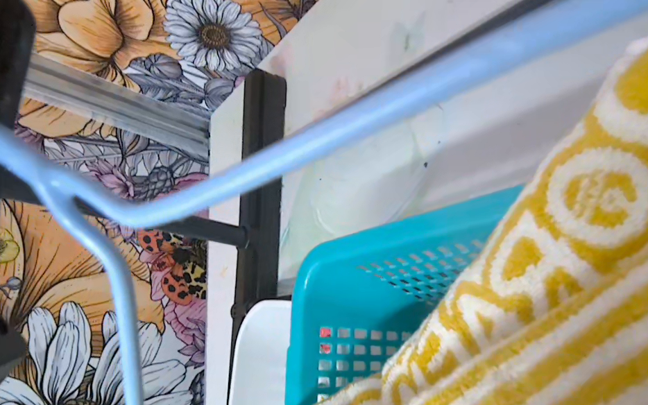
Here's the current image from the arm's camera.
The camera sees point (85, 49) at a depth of 68.5 centimeters.
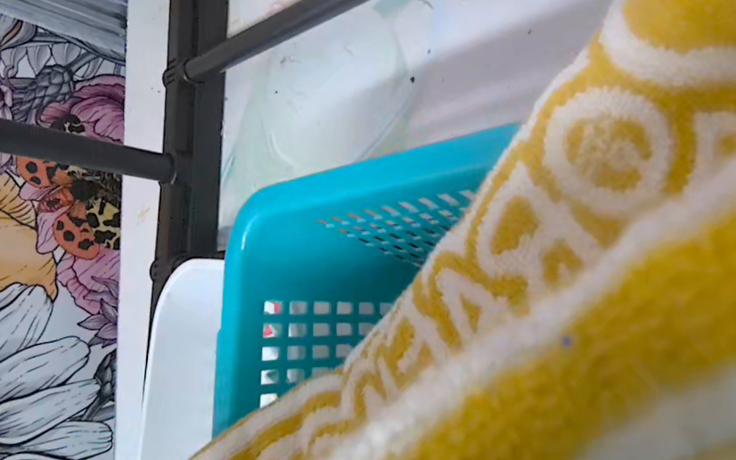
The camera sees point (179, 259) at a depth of 49.2 centimeters.
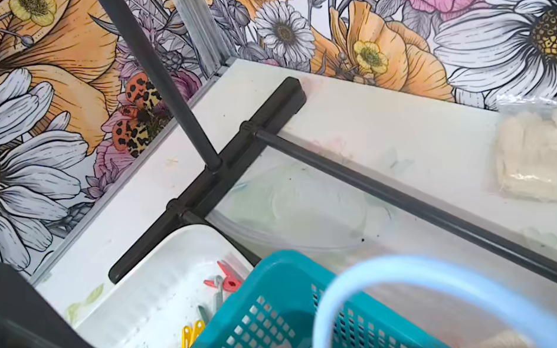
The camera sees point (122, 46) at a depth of 69.5 centimeters.
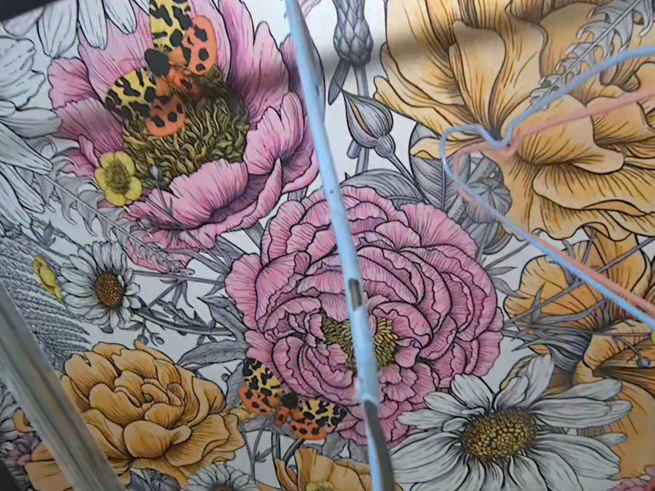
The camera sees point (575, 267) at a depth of 51.7 centimeters.
